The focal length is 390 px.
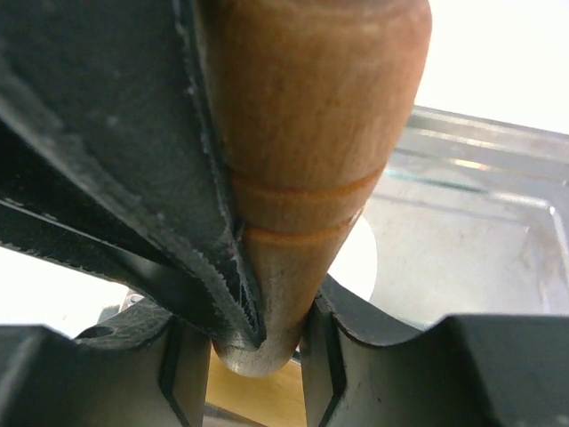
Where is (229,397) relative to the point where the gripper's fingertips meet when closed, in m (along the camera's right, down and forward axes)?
(-0.013, 0.060, 0.014)

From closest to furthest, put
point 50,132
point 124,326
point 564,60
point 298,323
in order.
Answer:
point 50,132 < point 124,326 < point 298,323 < point 564,60

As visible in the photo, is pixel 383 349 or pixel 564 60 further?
pixel 564 60

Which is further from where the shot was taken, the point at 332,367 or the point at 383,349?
the point at 332,367

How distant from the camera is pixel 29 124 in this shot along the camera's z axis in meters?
0.03

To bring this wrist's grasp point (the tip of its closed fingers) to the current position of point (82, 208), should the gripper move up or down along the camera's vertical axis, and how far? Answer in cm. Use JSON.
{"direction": "up", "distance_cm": 1.9}

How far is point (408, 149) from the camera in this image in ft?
0.98

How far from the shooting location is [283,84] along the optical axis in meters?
0.04

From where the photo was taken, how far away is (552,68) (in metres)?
0.37

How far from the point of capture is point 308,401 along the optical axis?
0.11 meters

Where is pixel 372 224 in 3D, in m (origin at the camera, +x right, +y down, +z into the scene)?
(0.059, 0.007, 0.263)

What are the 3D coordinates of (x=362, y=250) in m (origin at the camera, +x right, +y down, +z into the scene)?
(0.050, 0.024, 0.252)

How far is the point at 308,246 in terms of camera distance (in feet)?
0.22

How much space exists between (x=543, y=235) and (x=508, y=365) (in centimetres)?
29.3

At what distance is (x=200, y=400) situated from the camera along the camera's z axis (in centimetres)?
10.1

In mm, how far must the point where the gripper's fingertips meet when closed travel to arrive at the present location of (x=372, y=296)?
115

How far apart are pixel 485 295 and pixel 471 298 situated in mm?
10

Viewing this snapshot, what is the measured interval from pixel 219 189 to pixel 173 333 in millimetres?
38

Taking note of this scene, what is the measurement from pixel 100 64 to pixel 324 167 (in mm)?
31

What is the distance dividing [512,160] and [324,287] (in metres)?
0.27

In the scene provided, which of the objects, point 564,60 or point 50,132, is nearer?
point 50,132

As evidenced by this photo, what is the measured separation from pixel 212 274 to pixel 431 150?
0.28 metres

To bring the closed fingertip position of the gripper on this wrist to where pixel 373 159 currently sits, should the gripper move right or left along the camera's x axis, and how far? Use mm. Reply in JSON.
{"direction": "right", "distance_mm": 23}

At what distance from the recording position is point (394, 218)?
0.877ft

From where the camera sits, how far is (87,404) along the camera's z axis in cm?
4.2

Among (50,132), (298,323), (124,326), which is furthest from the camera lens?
(298,323)

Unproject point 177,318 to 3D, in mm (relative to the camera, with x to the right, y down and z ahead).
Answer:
(-23, 23, 82)
